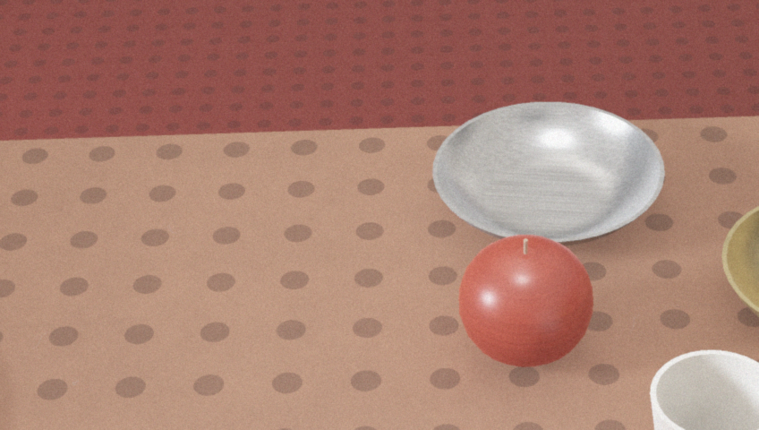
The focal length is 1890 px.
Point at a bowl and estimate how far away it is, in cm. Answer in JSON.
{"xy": [549, 172], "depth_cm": 133.8}
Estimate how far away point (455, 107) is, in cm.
254.1
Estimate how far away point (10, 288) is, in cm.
127.3
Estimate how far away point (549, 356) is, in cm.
115.8
